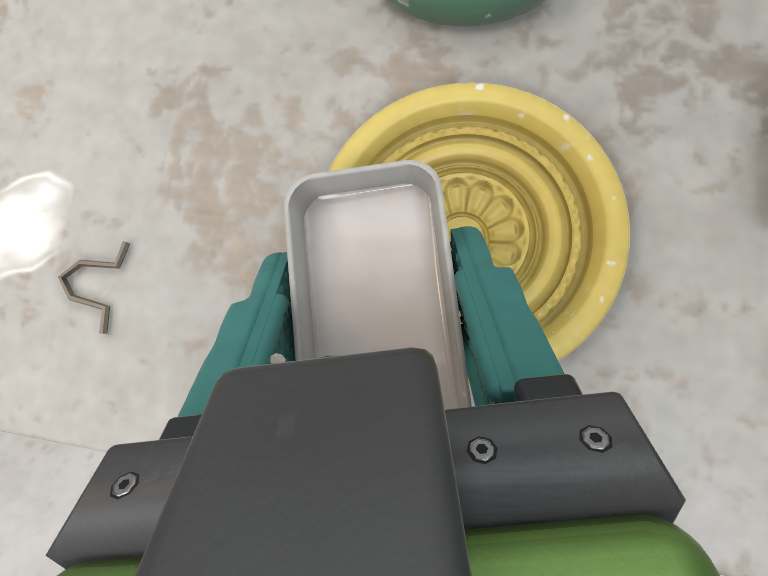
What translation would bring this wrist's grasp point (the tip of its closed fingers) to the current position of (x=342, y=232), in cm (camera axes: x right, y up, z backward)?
(-1.2, 1.4, 0.8)

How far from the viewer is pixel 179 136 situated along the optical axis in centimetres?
23.8

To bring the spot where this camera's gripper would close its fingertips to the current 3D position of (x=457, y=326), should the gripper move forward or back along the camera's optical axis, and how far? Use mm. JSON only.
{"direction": "back", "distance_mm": 30}

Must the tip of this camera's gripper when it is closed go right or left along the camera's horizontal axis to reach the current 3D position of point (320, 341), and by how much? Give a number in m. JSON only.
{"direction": "left", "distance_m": 0.019}

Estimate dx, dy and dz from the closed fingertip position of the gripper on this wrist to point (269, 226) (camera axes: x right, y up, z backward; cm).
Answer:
(-6.0, 2.7, -6.7)

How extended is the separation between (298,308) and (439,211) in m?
0.056

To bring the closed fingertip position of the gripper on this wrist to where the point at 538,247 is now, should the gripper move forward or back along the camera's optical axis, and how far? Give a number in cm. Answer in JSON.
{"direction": "forward", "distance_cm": 4.2}

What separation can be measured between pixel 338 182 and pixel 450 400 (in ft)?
0.278

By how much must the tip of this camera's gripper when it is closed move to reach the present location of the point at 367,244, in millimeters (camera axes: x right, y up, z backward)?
(-3, 9, 10)

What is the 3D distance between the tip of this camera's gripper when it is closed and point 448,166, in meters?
0.084

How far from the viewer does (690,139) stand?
21.1 centimetres

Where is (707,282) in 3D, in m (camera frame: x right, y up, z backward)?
(0.159, 0.003, -0.201)

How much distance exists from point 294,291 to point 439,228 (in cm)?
5.2

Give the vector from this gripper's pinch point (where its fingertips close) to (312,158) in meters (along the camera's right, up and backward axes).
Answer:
(-0.037, 0.066, -0.070)

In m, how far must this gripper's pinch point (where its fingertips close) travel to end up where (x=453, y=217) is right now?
0.075

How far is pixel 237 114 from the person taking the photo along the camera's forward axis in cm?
23.6

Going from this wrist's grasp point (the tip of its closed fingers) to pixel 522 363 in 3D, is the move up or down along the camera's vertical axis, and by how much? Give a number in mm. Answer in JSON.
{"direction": "down", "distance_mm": 23}

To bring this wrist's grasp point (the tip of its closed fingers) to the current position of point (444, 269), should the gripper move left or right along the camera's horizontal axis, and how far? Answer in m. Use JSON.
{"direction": "right", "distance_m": 0.023}

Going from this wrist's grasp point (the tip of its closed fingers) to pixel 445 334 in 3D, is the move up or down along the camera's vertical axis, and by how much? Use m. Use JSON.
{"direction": "down", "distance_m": 0.023}

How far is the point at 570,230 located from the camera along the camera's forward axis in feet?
0.642
